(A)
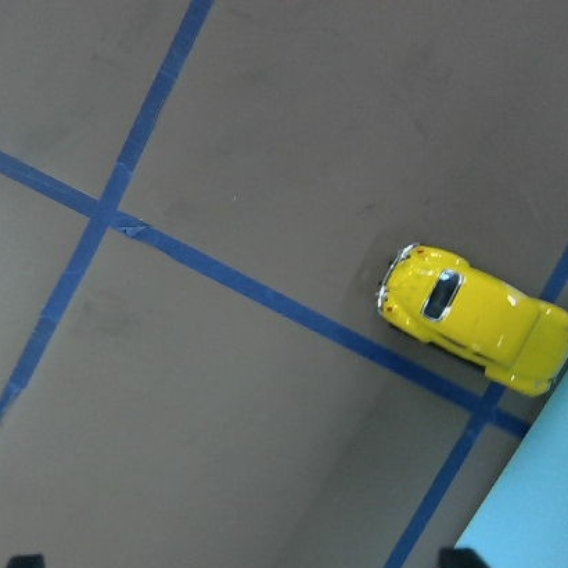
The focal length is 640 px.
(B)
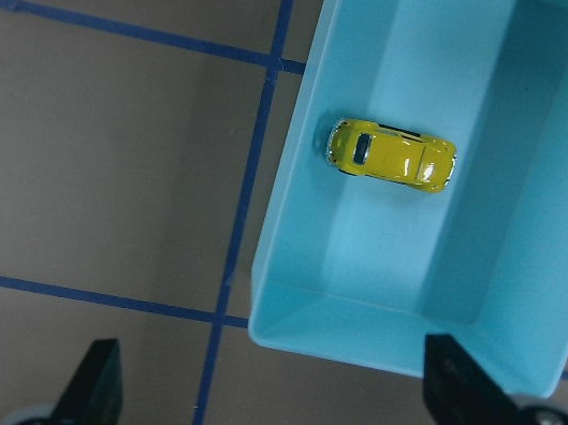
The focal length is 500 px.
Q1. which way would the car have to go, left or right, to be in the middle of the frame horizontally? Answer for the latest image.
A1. Left.

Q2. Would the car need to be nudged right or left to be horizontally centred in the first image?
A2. Left.

